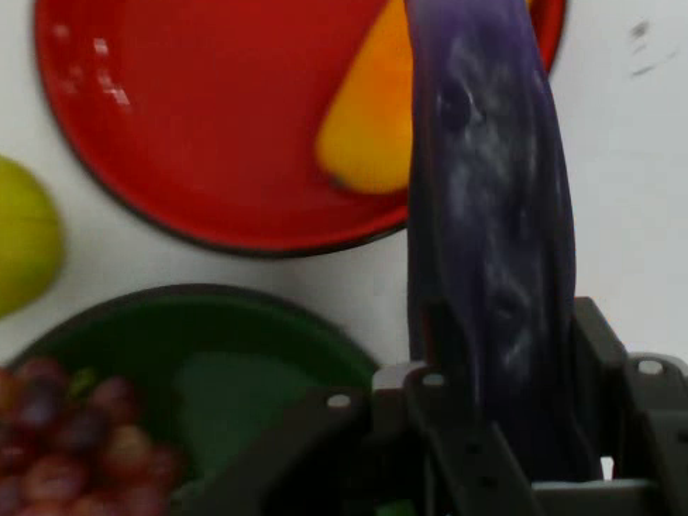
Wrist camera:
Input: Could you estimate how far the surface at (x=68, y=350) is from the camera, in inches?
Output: It's about 14.6in away.
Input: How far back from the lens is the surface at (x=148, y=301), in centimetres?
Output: Its depth is about 36.5cm.
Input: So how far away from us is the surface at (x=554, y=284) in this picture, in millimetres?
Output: Around 171mm.
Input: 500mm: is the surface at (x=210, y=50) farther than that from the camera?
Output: No
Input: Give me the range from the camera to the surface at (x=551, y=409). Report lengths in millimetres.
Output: 171mm.
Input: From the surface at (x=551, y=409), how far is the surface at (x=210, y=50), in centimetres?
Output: The distance is about 28.2cm.
